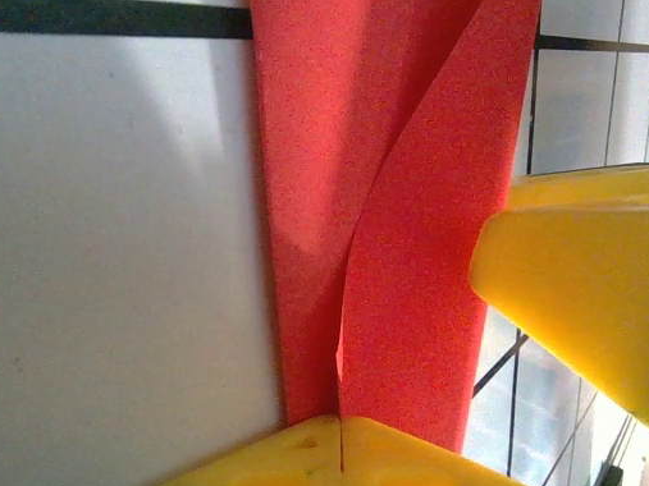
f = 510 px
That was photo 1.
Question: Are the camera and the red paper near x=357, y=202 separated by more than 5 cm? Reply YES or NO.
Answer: YES

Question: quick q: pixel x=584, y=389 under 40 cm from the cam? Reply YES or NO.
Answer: YES

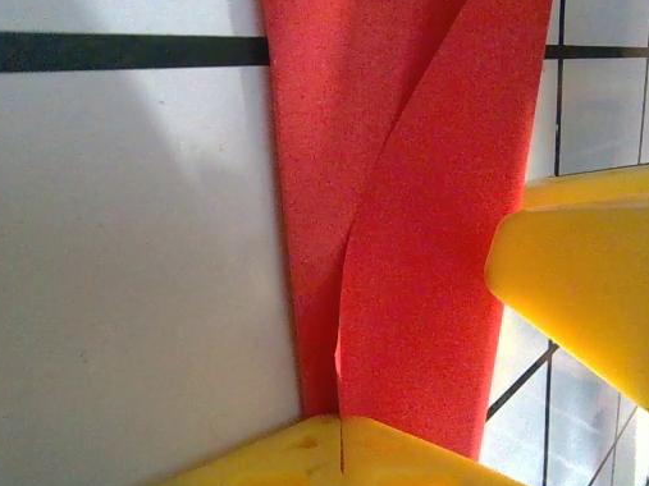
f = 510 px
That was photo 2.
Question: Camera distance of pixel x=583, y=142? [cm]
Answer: 17.5

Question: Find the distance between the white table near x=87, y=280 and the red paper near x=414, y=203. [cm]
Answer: 5.8

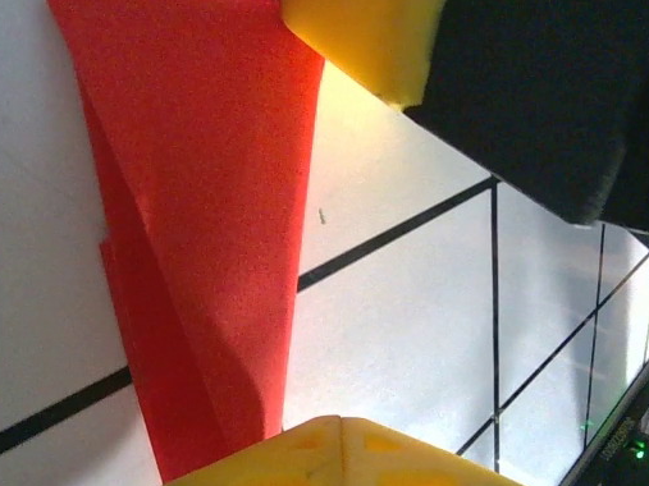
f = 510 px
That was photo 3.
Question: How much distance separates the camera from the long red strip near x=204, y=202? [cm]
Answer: 9.6

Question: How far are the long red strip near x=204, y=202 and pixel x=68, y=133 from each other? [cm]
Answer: 2.6

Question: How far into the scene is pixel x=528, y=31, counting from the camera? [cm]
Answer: 7.2

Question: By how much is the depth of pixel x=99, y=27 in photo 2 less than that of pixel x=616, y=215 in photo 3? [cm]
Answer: 2.6

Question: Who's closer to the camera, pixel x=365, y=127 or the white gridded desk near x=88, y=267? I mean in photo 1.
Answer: white gridded desk near x=88, y=267

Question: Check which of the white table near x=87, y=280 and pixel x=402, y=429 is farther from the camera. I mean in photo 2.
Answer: pixel x=402, y=429

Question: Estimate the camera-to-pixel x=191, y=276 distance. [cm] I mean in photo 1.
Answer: 7.0

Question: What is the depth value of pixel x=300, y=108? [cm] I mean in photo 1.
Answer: 7.7

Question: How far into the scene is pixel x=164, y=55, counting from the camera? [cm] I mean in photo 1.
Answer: 6.2

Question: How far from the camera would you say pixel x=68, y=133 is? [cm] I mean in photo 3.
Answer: 8.0

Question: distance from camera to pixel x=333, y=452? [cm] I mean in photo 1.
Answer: 7.5

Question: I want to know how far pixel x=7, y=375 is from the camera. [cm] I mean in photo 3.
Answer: 8.0

